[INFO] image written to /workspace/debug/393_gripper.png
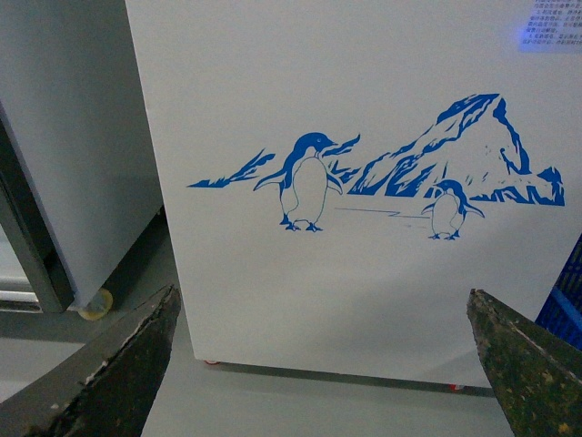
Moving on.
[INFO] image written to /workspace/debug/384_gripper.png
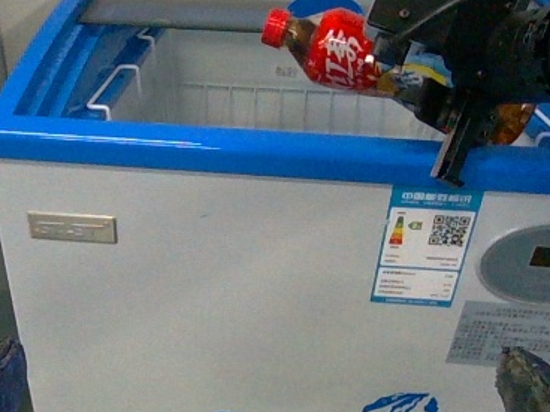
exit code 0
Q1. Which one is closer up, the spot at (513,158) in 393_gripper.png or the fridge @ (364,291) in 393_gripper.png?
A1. the spot at (513,158) in 393_gripper.png

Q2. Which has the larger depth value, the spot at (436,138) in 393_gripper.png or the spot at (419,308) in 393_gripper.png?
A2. the spot at (419,308) in 393_gripper.png

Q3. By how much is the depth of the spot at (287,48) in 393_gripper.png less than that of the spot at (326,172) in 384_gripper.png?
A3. 0.076 m

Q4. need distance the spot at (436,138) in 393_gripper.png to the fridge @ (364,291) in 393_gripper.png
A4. about 0.225 m

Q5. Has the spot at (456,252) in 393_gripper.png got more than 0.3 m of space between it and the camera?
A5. yes

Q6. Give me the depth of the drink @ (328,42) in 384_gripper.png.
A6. about 0.383 m

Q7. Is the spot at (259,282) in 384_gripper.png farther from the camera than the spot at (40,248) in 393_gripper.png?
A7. no

